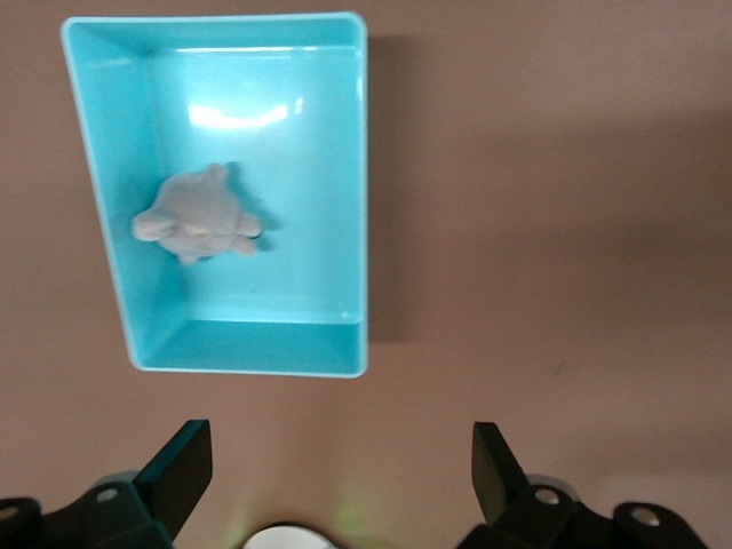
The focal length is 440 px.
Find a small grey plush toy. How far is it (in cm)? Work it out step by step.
Location: (197, 220)
Endpoints: (135, 237), (239, 207)
Size in the image = √((239 − 135)² + (237 − 207)²) = 108 px
Actual size ≈ 10.2 cm
Depth = focal length × actual size / size in the image = 440 × 10.2 / 108 = 41.6 cm
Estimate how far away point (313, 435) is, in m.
0.601
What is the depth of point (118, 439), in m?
0.624
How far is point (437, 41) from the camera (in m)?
0.425
